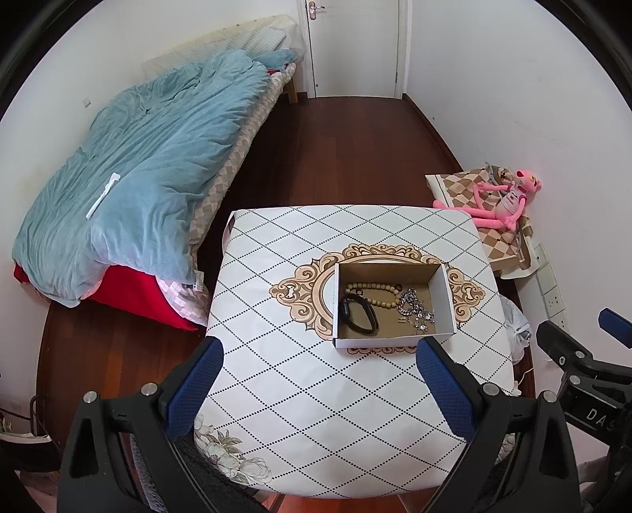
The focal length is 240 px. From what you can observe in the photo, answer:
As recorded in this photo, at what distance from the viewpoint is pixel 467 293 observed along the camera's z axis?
40.7 centimetres

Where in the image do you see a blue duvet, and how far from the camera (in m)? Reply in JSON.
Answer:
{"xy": [150, 174], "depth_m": 0.428}

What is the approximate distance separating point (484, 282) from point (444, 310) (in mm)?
163

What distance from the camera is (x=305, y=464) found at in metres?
0.282

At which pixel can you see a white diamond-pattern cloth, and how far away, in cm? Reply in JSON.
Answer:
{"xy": [300, 379], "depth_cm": 35.7}

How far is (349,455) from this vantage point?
28.6cm

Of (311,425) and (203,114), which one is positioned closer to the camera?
(311,425)

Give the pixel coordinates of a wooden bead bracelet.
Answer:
(375, 292)

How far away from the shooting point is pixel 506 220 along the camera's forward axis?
63.7 centimetres

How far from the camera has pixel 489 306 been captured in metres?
0.387

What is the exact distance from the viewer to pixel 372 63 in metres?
1.604

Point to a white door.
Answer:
(356, 47)

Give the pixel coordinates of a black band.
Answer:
(358, 314)

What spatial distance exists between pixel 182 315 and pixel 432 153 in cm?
167.6

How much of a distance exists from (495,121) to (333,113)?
137.7 centimetres

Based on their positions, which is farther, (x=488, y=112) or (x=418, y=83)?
(x=418, y=83)

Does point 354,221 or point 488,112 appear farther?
point 488,112

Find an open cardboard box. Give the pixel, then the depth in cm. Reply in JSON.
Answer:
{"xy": [445, 300], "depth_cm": 34.4}

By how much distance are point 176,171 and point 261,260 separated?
1.021 feet

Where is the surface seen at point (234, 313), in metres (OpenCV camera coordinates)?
(-0.154, 0.083, 0.421)

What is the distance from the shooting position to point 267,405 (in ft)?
1.102

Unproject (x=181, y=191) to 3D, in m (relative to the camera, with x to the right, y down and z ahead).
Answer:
(-0.312, -0.175, 0.468)

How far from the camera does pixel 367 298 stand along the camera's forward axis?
0.407 m
